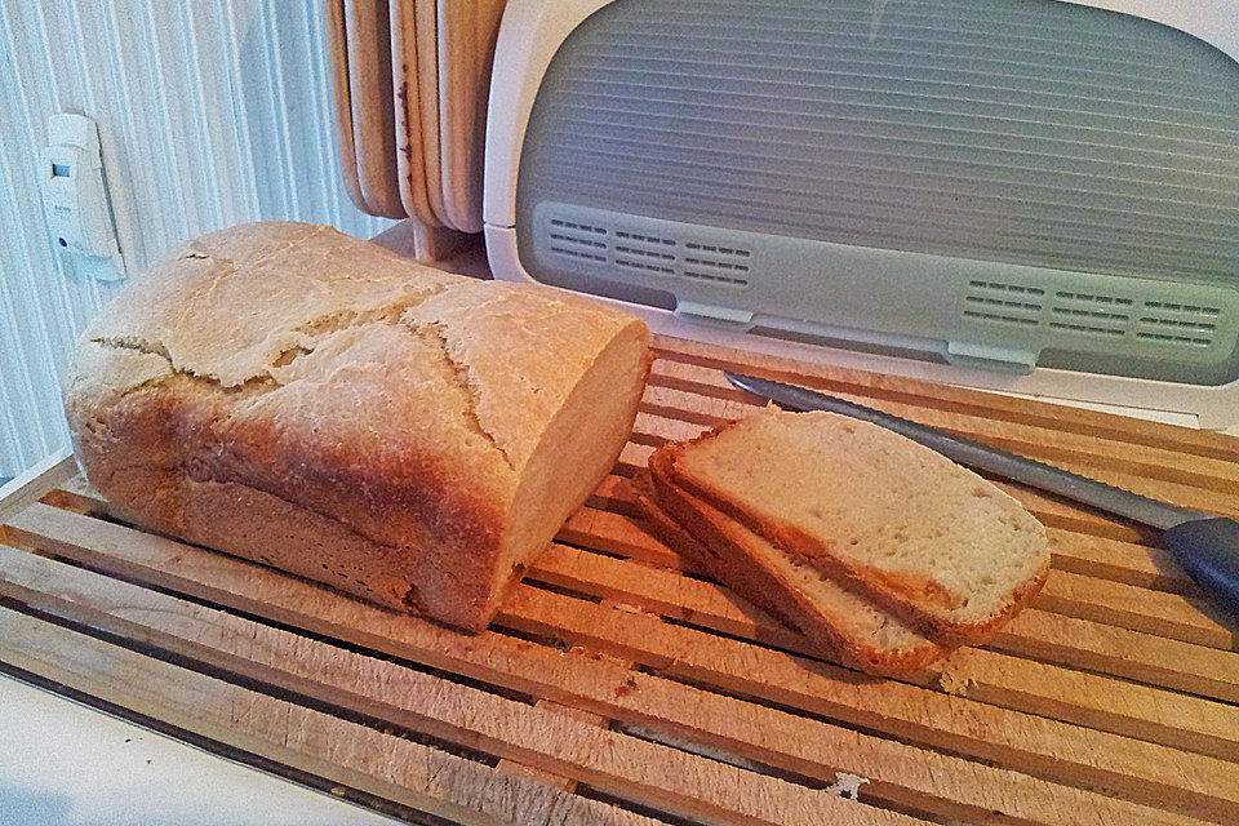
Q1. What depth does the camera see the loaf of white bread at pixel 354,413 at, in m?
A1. The depth is 0.335 m.

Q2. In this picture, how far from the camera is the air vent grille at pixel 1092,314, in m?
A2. About 0.442 m.

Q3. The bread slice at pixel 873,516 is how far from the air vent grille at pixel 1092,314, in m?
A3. Roughly 0.155 m.

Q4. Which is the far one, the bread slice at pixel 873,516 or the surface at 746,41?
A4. The surface at 746,41 is deeper.

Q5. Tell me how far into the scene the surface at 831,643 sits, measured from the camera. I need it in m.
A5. 0.336 m.

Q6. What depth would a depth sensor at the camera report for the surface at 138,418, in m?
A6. Somewhere near 0.357 m.

